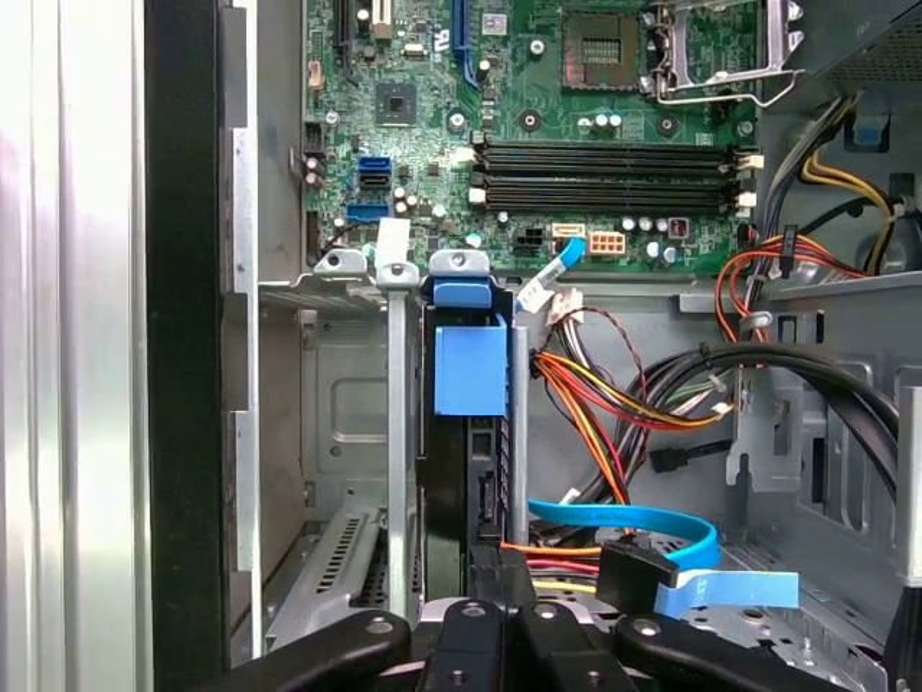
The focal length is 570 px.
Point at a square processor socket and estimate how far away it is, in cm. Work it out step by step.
Position in the image: (600, 39)
Edges: (564, 51), (639, 53)
Span in the image = √((639 - 564)² + (53 - 51)²) = 75 px
True span ≈ 4.1 cm
Depth = focal length × true span / span in the image = 570 × 4.1 / 75 = 31.2 cm
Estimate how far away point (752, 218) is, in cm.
31.2
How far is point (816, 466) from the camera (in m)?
0.32
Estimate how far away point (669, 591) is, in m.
0.11
